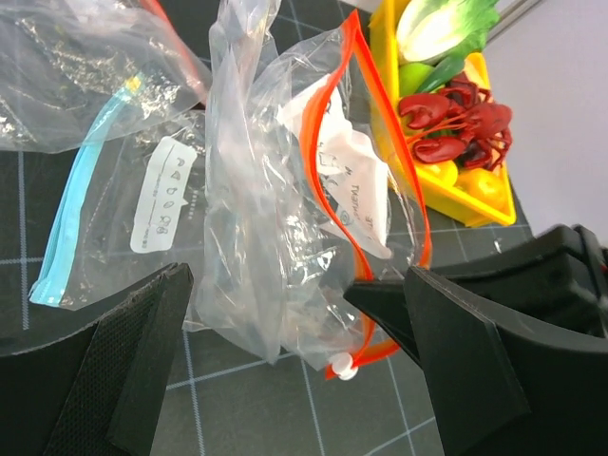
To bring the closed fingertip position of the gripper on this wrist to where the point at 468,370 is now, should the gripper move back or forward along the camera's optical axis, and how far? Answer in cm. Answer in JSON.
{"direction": "back", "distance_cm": 5.5}

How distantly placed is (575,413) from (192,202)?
30.7 cm

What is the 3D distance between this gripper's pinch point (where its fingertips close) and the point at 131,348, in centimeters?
6.7

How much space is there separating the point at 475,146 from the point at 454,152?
75 millimetres

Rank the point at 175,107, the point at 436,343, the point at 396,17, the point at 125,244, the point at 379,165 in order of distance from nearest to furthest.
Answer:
the point at 436,343 < the point at 379,165 < the point at 125,244 < the point at 175,107 < the point at 396,17

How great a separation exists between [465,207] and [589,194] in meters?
0.333

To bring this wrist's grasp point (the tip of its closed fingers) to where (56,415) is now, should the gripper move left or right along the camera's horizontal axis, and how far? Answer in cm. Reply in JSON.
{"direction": "left", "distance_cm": 4.3}

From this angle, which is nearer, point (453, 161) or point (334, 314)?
point (334, 314)

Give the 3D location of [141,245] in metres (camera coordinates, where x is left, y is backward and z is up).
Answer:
(0.130, -0.295, -0.012)

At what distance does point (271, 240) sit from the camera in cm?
20.4

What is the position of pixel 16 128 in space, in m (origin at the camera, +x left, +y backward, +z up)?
(0.188, -0.241, 0.066)

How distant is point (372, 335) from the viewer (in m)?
0.258

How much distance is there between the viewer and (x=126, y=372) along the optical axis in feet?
0.315

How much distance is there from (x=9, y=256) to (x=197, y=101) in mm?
194

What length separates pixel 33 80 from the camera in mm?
259

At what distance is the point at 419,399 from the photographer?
410 millimetres

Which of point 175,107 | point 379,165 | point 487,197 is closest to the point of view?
point 379,165

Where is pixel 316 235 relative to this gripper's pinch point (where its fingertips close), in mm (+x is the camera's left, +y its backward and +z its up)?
(-10, -66, 15)

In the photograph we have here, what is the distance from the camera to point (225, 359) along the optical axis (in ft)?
1.019

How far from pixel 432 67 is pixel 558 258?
43.1cm

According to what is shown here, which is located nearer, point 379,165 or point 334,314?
point 379,165

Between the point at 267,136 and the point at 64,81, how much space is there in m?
0.189

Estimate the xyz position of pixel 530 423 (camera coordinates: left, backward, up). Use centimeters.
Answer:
(-4.3, -7.1, -3.7)

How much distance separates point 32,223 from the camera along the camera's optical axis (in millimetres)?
268

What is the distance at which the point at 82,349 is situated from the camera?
77 millimetres

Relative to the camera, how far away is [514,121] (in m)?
0.770

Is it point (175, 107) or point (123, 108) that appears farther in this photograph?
point (175, 107)
